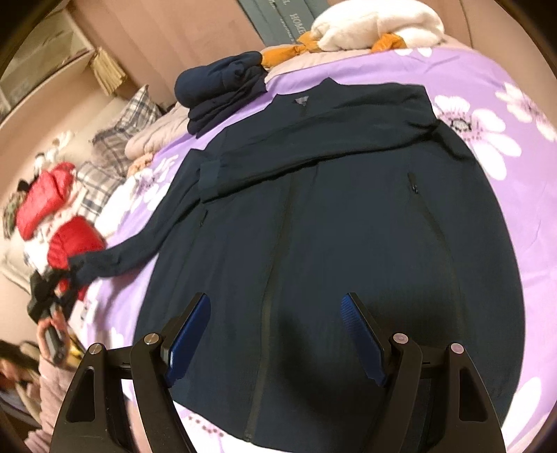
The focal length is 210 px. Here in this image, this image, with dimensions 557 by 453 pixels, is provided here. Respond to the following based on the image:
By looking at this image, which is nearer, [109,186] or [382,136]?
[382,136]

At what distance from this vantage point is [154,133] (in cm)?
74.5

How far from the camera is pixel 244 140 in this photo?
0.422 meters

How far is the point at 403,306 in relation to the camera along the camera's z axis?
0.477ft

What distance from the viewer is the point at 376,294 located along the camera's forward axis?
162 mm

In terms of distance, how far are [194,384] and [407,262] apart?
0.797 feet

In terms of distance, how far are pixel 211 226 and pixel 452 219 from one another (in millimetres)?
308

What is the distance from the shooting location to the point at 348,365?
0.140m

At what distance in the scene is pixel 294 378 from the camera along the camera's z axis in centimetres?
15.1

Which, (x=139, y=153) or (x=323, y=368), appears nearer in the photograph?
(x=323, y=368)

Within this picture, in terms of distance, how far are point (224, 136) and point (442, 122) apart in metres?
0.464

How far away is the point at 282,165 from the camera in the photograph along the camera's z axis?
305 mm

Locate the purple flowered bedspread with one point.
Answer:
(487, 87)

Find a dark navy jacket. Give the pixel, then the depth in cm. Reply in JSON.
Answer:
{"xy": [331, 237], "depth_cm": 21.1}

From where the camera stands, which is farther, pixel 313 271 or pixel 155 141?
pixel 155 141

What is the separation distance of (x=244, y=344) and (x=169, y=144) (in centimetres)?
78.8

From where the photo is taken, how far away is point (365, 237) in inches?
7.65

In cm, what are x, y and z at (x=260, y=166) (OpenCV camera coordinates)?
(-2.8, -11.3, 33.0)

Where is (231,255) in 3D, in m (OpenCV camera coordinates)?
(-0.057, 0.022, 0.259)
